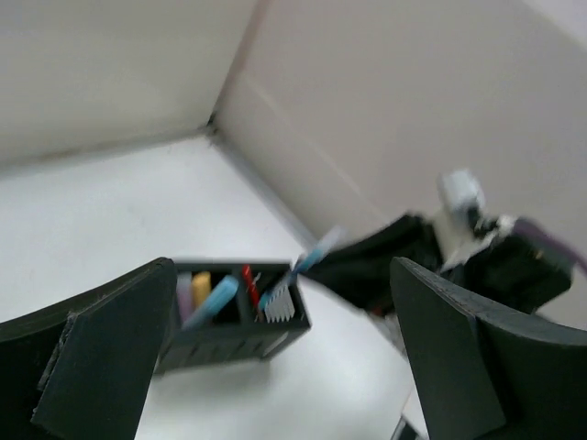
the point at [229, 326]/the point at [284, 301] farther from lens: point at [284, 301]
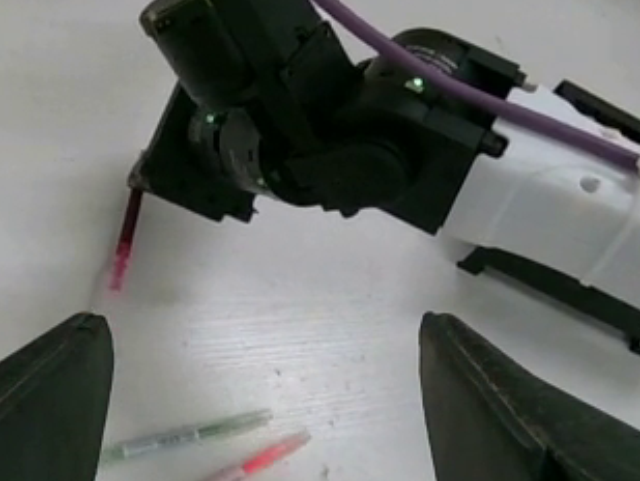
the point at [605, 121]/the point at [525, 390] farther from lens: point at [605, 121]
